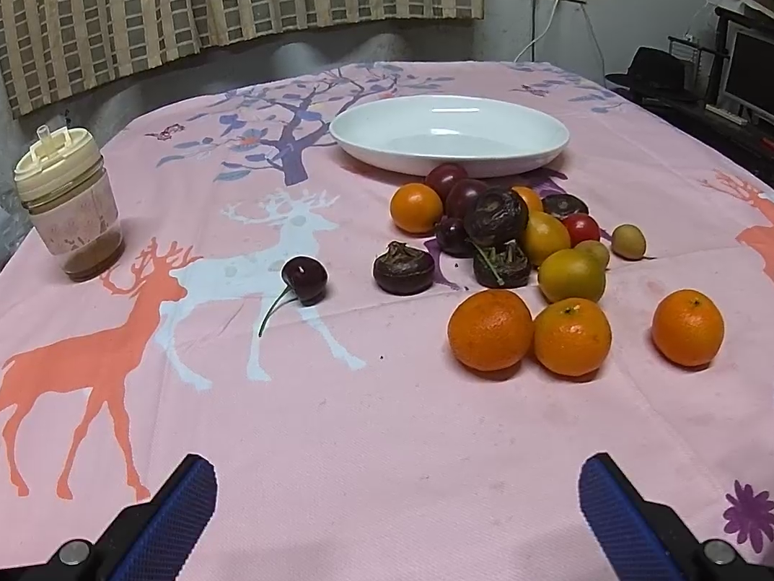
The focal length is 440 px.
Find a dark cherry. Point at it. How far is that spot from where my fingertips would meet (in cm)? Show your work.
Where the fingertips would meet: at (396, 452), depth ≈ 13.1 cm
Dark cherry: at (453, 239), depth ≈ 29.1 cm
Ahead = object depth - fingertip depth = 29.1 - 13.1 = 16.0 cm
Right of the fingertips ≈ 3.8 cm
Down from the fingertips ≈ -9.9 cm
Distance = sqrt(ahead^2 + right^2 + down^2) = sqrt(16.0^2 + 3.8^2 + (-9.9)^2) = 19.2 cm
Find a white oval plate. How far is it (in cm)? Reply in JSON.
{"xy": [412, 136], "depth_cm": 47.7}
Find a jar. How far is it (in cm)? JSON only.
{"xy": [60, 178], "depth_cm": 25.2}
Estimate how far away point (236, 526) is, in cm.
16.6
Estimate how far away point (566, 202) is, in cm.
32.0
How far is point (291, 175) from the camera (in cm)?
41.6
